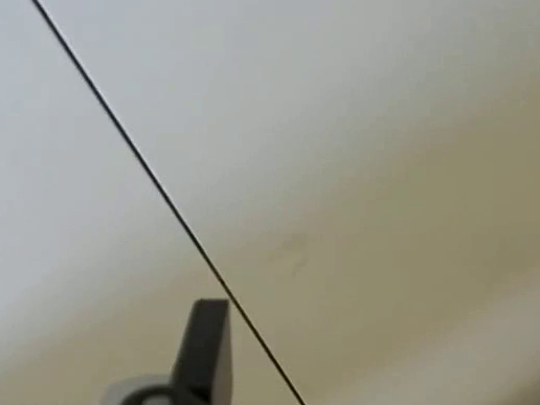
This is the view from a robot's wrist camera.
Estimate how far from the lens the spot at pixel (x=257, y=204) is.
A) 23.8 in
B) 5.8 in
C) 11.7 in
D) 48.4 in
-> C)
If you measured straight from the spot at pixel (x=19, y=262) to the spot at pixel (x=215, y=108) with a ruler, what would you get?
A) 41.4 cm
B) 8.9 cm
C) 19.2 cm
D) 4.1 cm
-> B)
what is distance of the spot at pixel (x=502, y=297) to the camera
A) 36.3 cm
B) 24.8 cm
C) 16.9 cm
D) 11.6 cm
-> A)
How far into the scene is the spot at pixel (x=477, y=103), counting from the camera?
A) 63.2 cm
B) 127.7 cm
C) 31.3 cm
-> C)
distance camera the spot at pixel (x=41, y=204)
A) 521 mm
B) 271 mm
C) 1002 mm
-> B)
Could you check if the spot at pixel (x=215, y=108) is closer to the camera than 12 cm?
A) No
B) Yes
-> A)
